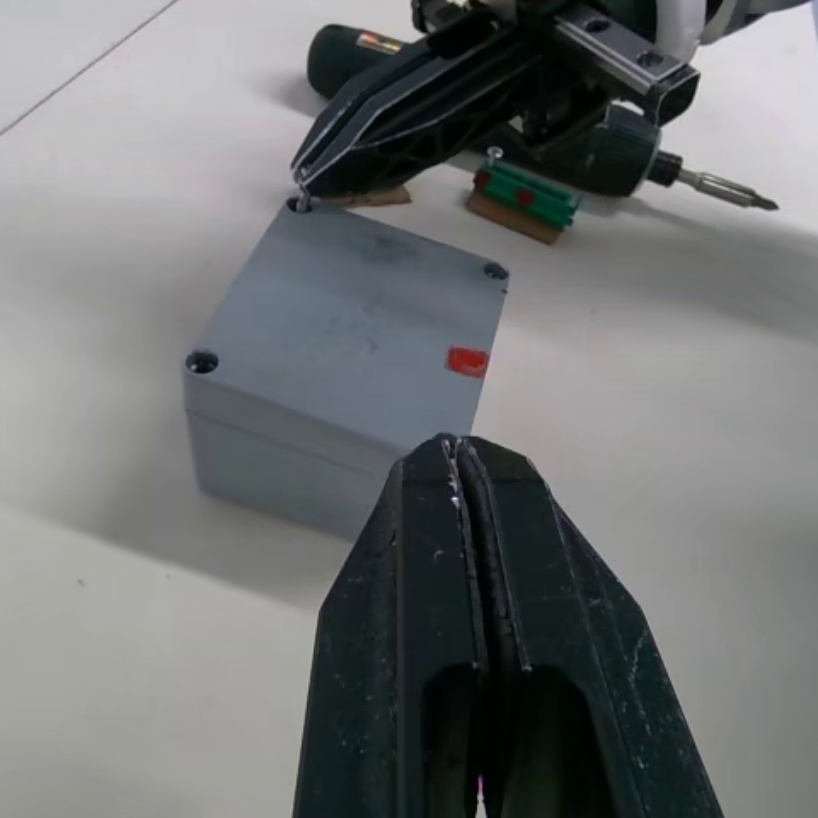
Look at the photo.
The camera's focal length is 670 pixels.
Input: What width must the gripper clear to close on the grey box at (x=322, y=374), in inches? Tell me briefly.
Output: The true width of the grey box at (x=322, y=374) is 2.6 inches.
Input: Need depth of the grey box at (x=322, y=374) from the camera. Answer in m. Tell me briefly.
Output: The distance from the camera to the grey box at (x=322, y=374) is 0.161 metres.
